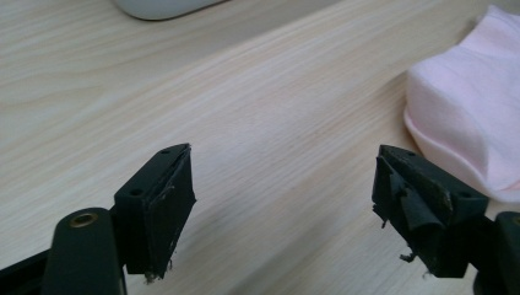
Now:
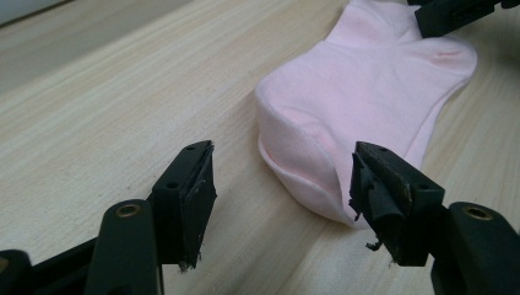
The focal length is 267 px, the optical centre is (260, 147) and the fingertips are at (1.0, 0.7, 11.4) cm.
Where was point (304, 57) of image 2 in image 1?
[441, 56]
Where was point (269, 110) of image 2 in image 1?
[429, 88]
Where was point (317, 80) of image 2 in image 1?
[453, 78]
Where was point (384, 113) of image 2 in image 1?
[517, 115]
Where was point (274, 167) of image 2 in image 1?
[420, 138]
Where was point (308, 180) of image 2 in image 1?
[456, 153]
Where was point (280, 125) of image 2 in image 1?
[440, 102]
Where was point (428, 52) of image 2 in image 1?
out of view
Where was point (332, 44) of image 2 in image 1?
[467, 49]
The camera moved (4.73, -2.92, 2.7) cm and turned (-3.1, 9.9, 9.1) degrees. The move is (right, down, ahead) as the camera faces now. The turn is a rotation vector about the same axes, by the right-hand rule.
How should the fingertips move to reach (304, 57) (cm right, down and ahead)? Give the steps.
Same point in image 1: (441, 56)
Lens distortion: small
With the camera's turn undone = (441, 56) rotated by (3.1, -9.9, -9.1) degrees = (367, 26)
Disparity in x = 367 - 304 = 63 px
Pixels from centre = 367 - 260 = 107 px
Depth = (focal length * move right - pixels from centre * move ahead) / disparity = (267 * 4.73 - 107 * 2.7) / 63 = (1262.91 - 288.9) / 63 = 974.01 / 63 = 15.5 cm
Right of the camera = (x - centre x) * depth / focal length = (304 - 260) * 15.5 / 267 = 2.6 cm
Down from the camera = (y - centre y) * depth / focal length = (57 - 147) * 15.5 / 267 = -5.2 cm
Offset = (right, down, depth) - fingertips = (2.6, -5.2, 15.5) - (1.0, 0.7, 11.4) = (1.6, -5.9, 4.1) cm
Is that point where the fingertips would close? no
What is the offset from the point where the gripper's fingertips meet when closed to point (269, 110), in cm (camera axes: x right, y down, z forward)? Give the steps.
Same point in image 1: (429, 88)
Lens distortion: small
With the camera's turn undone = (429, 88) rotated by (3.1, -9.9, -9.1) degrees = (361, 57)
Disparity in x = 361 - 269 = 92 px
Pixels from centre = 361 - 260 = 101 px
Depth = (focal length * move right - pixels from centre * move ahead) / disparity = (267 * 4.73 - 101 * 2.7) / 92 = (1262.91 - 272.7) / 92 = 990.21 / 92 = 10.8 cm
Right of the camera = (x - centre x) * depth / focal length = (269 - 260) * 10.8 / 267 = 0.4 cm
Down from the camera = (y - centre y) * depth / focal length = (110 - 147) * 10.8 / 267 = -1.5 cm
Offset = (right, down, depth) - fingertips = (0.4, -1.5, 10.8) - (1.0, 0.7, 11.4) = (-0.6, -2.2, -0.6) cm
Is that point where the fingertips would close? no
